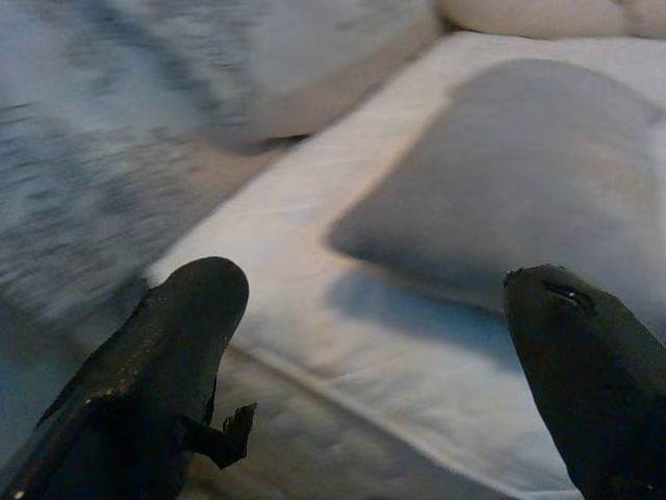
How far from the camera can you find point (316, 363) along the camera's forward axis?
39.8 cm

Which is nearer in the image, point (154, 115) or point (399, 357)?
point (399, 357)

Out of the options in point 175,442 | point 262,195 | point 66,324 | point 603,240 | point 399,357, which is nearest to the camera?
point 175,442

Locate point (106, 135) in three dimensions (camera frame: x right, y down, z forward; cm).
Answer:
(-24.2, -12.4, 44.7)

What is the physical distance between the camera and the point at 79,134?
42.5 cm

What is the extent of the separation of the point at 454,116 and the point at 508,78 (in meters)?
0.101

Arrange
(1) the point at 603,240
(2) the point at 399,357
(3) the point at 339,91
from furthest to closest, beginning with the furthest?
(3) the point at 339,91
(2) the point at 399,357
(1) the point at 603,240

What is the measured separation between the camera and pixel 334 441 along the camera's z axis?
0.417 meters

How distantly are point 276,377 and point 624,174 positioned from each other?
0.352 metres

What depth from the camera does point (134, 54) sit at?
0.468 m

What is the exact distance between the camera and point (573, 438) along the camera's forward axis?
74mm

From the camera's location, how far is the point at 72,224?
41.4 cm

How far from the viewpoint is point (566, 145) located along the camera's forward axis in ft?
1.123

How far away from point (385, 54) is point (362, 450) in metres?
0.775

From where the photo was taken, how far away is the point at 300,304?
42.1 centimetres

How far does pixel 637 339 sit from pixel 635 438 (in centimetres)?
1.5

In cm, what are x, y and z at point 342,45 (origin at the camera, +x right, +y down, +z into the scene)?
(1.1, -38.5, 78.3)

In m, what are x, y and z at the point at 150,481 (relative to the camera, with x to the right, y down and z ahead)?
(-0.028, 0.034, 0.064)

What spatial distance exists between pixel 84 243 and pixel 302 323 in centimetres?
23.2

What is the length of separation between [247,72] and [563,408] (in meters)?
0.606

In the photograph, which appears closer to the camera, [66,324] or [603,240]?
[603,240]

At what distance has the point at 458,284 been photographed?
0.316 metres

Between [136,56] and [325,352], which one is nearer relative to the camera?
[325,352]
